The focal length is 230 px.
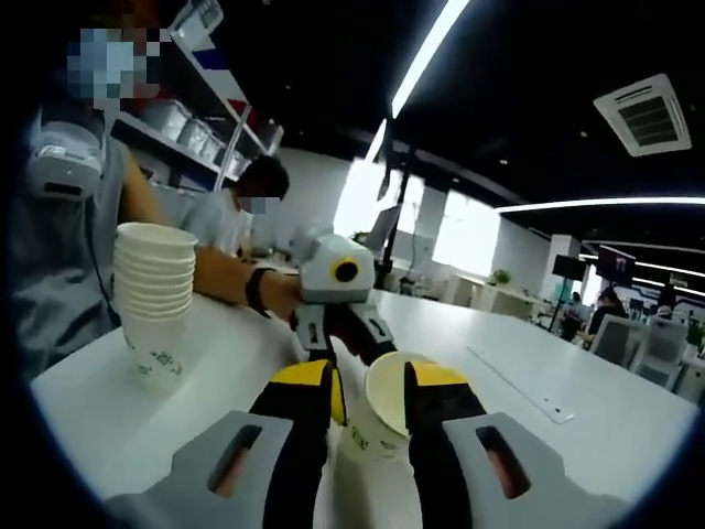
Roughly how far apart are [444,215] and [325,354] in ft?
17.981

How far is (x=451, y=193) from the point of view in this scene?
519.2 centimetres

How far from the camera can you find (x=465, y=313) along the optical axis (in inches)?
32.08

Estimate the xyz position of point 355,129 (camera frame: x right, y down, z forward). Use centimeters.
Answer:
(-13.7, -234.9, 379.6)

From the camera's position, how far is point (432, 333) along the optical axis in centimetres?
51.0

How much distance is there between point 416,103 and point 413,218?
2659mm

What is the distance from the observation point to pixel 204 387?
15.4cm

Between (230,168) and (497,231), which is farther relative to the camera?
(497,231)

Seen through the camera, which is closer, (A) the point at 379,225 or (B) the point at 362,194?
(A) the point at 379,225

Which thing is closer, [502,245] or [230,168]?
[230,168]

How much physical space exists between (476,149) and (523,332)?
3.542 metres

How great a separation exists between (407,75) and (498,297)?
11.036 ft

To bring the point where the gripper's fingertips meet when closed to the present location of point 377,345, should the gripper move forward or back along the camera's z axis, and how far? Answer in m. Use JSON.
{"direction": "forward", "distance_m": 0.087}

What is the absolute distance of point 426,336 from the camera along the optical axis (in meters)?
0.483

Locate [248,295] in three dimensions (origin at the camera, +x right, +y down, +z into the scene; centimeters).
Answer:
(-17.0, 5.5, 31.5)

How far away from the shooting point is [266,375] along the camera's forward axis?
8.57 inches

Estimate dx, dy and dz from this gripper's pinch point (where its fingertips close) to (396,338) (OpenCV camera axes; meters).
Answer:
(0.053, 0.101, 0.306)

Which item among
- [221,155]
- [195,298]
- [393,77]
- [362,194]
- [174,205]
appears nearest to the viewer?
[195,298]

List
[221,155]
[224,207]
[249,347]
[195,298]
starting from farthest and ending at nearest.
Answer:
[221,155] > [224,207] > [195,298] > [249,347]

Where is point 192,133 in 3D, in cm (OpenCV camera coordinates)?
(-130.2, -95.3, 123.6)

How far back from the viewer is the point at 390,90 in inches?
98.19

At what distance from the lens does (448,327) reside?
582mm

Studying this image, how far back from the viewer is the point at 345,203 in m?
5.047

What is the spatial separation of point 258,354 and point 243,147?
3309 mm

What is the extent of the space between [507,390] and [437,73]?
2864 mm

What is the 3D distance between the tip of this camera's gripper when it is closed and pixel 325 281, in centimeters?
11.1

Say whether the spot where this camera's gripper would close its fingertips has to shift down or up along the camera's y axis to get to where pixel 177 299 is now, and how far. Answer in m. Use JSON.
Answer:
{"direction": "up", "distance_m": 0.028}
